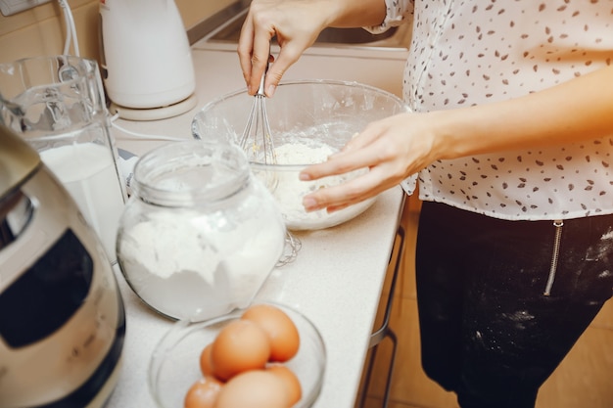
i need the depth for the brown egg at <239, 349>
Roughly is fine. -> 64 cm
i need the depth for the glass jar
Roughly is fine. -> 70 cm
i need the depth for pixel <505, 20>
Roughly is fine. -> 88 cm
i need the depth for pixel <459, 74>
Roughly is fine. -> 92 cm
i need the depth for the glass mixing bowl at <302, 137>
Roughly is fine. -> 108 cm
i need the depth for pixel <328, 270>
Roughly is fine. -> 83 cm
